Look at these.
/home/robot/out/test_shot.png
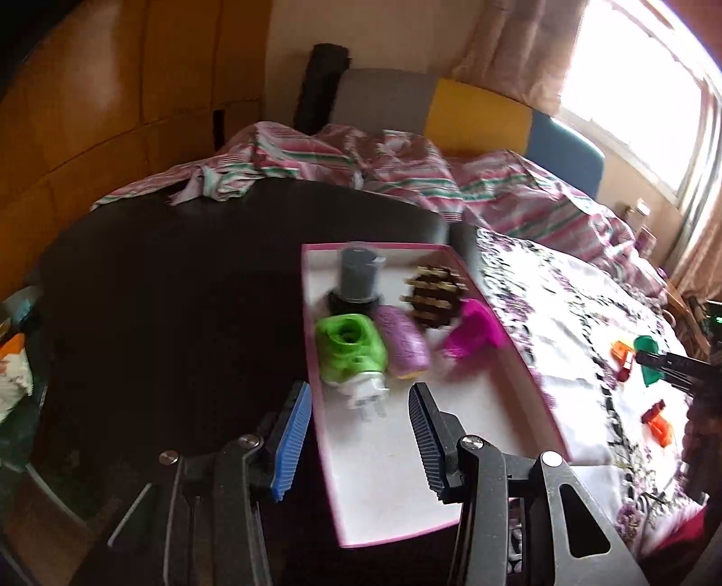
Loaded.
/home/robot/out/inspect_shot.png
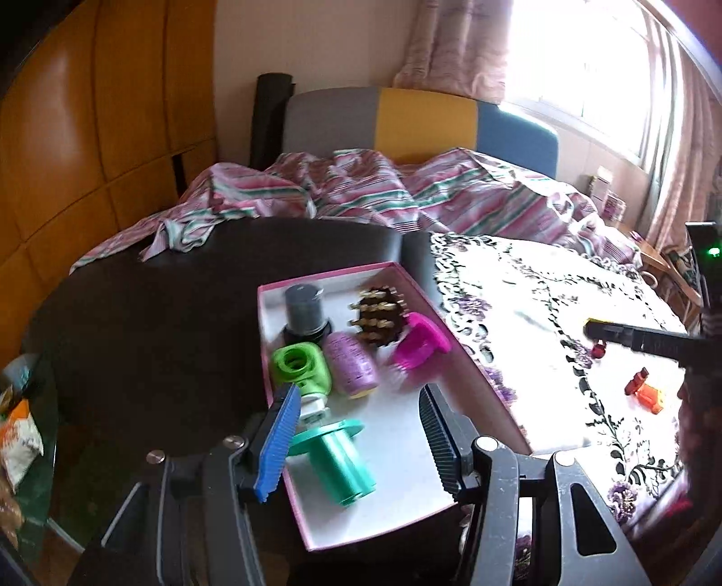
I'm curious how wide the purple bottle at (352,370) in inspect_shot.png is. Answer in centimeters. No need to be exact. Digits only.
4
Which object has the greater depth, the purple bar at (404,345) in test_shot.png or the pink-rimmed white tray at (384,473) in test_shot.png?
purple bar
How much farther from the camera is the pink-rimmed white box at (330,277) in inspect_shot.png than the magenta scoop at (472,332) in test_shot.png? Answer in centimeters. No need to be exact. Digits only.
12
